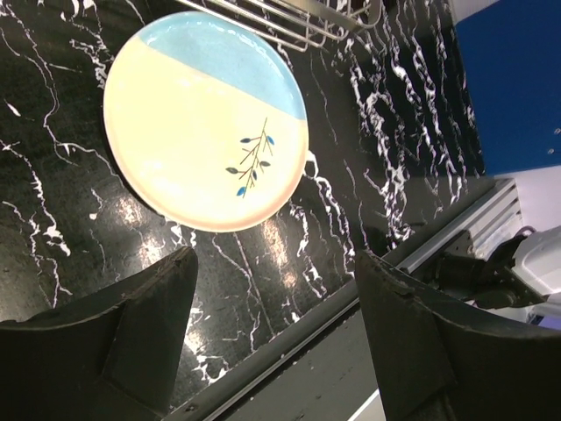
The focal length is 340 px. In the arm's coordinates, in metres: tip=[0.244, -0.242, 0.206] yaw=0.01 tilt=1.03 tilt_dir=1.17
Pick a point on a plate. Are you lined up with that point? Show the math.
Plate: at (205, 110)
Going straight down, the gripper lands at: (160, 240)
Error right in the image ≈ 0.036 m
Error up in the image ≈ 0.126 m
Image right, in the arm's axes = (cos(yaw), sin(yaw)) = (cos(0.01), sin(0.01)) = (1.000, 0.010)
Image up, in the arm's axes = (-sin(yaw), cos(yaw)) = (-0.010, 1.000)
Move = error right × image right + error up × image up = 0.036 × (1.000, 0.010) + 0.126 × (-0.010, 1.000) = (0.035, 0.126) m
Goal = tip + move = (0.244, -0.242) + (0.035, 0.126) = (0.279, -0.116) m
Distance to move = √(0.035² + 0.126²) = 0.131 m
Lined up (within 0.02 m)? 0.131 ≥ 0.02, so no
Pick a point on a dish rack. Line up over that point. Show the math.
Dish rack: at (296, 24)
Going straight down, the gripper lands at: (160, 240)
Error right in the image ≈ 0.147 m
Error up in the image ≈ 0.252 m
Image right, in the arm's axes = (cos(yaw), sin(yaw)) = (cos(0.01), sin(0.01)) = (1.000, 0.010)
Image up, in the arm's axes = (-sin(yaw), cos(yaw)) = (-0.010, 1.000)
Move = error right × image right + error up × image up = 0.147 × (1.000, 0.010) + 0.252 × (-0.010, 1.000) = (0.144, 0.253) m
Goal = tip + move = (0.244, -0.242) + (0.144, 0.253) = (0.388, 0.011) m
Distance to move = √(0.144² + 0.253²) = 0.291 m
Lined up to begin with (within 0.02 m)? 0.291 ≥ 0.02, so no
